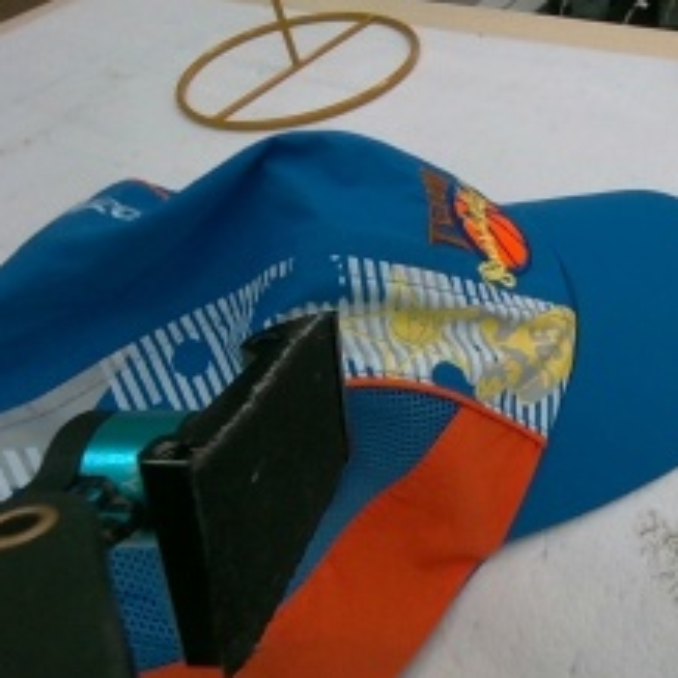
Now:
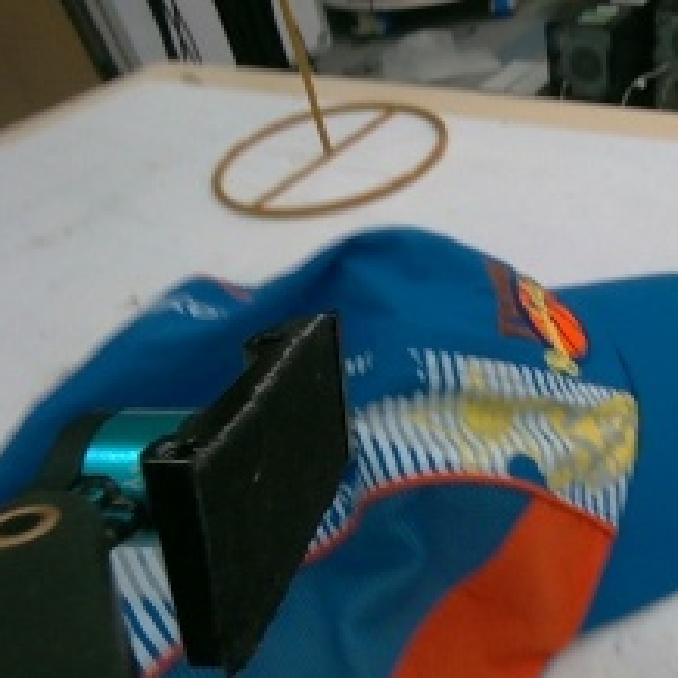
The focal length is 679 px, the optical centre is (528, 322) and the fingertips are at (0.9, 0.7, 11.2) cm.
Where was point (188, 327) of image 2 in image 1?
[105, 227]
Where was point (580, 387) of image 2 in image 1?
[514, 298]
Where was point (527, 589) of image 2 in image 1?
[454, 495]
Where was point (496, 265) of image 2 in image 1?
[433, 173]
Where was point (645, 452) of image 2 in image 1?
[581, 366]
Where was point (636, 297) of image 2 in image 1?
[588, 212]
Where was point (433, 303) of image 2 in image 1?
[360, 208]
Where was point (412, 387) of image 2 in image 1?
[335, 293]
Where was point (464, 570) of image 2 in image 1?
[389, 474]
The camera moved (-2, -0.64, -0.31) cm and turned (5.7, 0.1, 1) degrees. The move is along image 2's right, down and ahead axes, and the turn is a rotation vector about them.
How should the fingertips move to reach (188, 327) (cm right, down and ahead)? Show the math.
In image 1: (105, 227)
Lens distortion: small
Corrected for the turn = (105, 227) rotated by (-5.7, -0.1, -1) degrees = (106, 302)
Disparity in x = 106 - 188 = -82 px
Pixels from centre = 106 - 528 = -422 px
Depth = (focal length * move right - pixels from centre * move ahead) / disparity = (679 * (-2) - (-422) * (-0.31)) / (-82) = (-1358 - 130.82) / (-82) = -1488.82 / (-82) = 18.2 cm
Right of the camera = (x - centre x) * depth / focal length = (188 - 528) * 18.2 / 679 = -9.1 cm
Down from the camera = (y - centre y) * depth / focal length = (327 - 322) * 18.2 / 679 = 0.1 cm
Offset = (right, down, depth) - fingertips = (-9.1, 0.1, 18.2) - (0.9, 0.7, 11.2) = (-10.0, -0.6, 7.0) cm
Between the fingers? no
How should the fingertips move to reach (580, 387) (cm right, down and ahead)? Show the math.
In image 1: (514, 298)
Lens distortion: small
Corrected for the turn = (514, 298) rotated by (-5.7, -0.1, -1) degrees = (513, 366)
Disparity in x = 513 - 580 = -67 px
Pixels from centre = 513 - 528 = -15 px
Depth = (focal length * move right - pixels from centre * move ahead) / disparity = (679 * (-2) - (-15) * (-0.31)) / (-67) = (-1358 - 4.65) / (-67) = -1362.65 / (-67) = 20.3 cm
Right of the camera = (x - centre x) * depth / focal length = (580 - 528) * 20.3 / 679 = 1.6 cm
Down from the camera = (y - centre y) * depth / focal length = (387 - 322) * 20.3 / 679 = 1.9 cm
Offset = (right, down, depth) - fingertips = (1.6, 1.9, 20.3) - (0.9, 0.7, 11.2) = (0.7, 1.2, 9.1) cm
Between the fingers? no
